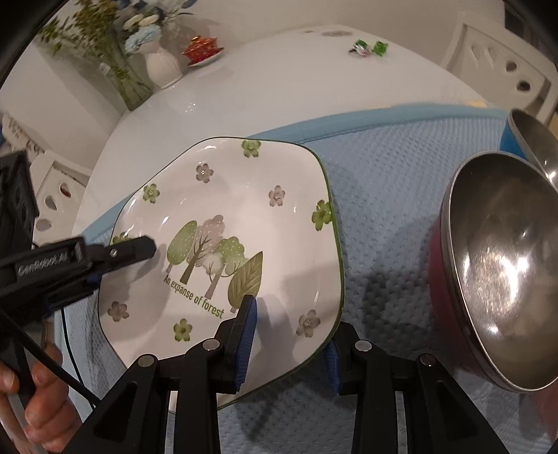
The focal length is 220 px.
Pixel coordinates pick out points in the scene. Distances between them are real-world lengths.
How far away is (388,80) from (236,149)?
0.242 meters

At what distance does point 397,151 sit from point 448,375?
159 mm

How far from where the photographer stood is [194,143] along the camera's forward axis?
243mm

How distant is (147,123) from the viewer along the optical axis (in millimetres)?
361

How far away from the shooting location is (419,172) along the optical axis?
14.0 centimetres

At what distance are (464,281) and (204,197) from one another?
0.195 meters

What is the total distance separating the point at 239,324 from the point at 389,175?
0.460ft

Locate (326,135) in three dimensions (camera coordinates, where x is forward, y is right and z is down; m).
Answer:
(0.178, 0.040, -0.080)

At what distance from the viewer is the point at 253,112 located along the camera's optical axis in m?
0.241

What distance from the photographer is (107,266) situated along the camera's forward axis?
109mm

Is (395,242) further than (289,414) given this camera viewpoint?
Yes

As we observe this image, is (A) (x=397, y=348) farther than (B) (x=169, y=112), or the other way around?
(B) (x=169, y=112)

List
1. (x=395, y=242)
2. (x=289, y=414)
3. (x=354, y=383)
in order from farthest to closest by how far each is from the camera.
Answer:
(x=395, y=242), (x=289, y=414), (x=354, y=383)

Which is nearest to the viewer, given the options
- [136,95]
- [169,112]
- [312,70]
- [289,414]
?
[289,414]

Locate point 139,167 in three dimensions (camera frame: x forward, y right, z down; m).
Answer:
(0.265, -0.201, -0.090)

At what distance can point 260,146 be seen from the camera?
148 millimetres

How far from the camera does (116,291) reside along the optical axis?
0.133 metres

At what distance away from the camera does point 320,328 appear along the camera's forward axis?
8.5 cm

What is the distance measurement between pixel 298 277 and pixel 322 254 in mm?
19

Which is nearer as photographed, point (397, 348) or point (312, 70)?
point (397, 348)

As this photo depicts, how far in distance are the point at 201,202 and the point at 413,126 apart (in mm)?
201

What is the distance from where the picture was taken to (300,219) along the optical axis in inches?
5.01

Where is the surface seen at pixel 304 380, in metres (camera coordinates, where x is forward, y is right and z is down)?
(0.099, 0.014, 0.083)
